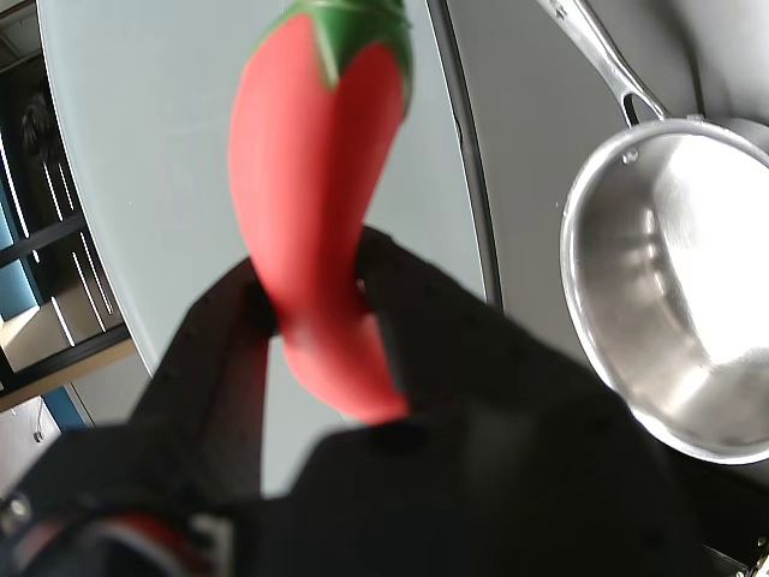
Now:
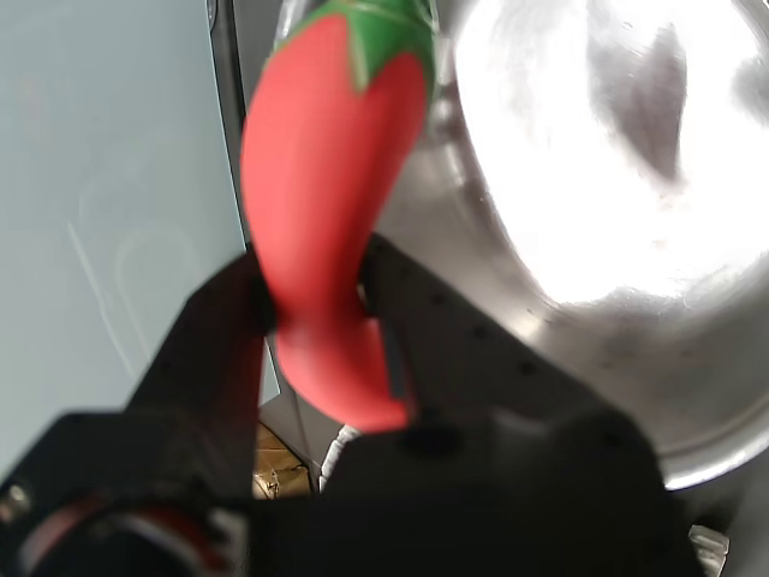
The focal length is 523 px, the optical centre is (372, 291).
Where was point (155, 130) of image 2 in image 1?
[429, 240]
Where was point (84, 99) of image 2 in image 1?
[371, 213]
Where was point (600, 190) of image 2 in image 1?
[742, 292]
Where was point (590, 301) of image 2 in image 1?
[738, 361]
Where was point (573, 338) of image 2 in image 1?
[728, 385]
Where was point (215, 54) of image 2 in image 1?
[467, 178]
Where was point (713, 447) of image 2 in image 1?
out of view
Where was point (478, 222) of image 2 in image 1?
[674, 315]
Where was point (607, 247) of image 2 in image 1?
[747, 327]
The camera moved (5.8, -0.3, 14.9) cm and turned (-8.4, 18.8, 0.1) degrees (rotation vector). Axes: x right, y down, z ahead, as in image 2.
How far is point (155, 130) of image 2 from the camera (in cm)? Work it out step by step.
Same point in image 1: (429, 240)
Lens distortion: too large to triangulate
Estimated depth ≈ 37.4 cm
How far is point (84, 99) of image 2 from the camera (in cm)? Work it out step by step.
Same point in image 1: (371, 213)
Lens distortion: too large to triangulate
Estimated depth ≈ 32.6 cm
